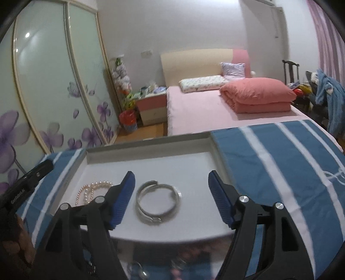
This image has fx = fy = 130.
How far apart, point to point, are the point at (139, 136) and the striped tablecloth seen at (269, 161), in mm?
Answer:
1744mm
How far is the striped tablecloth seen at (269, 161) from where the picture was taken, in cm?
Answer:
20.8cm
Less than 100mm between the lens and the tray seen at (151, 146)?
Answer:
no
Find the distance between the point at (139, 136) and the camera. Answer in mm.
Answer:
1823mm
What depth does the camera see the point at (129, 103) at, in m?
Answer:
1.929m
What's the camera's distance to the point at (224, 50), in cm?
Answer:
162.2cm
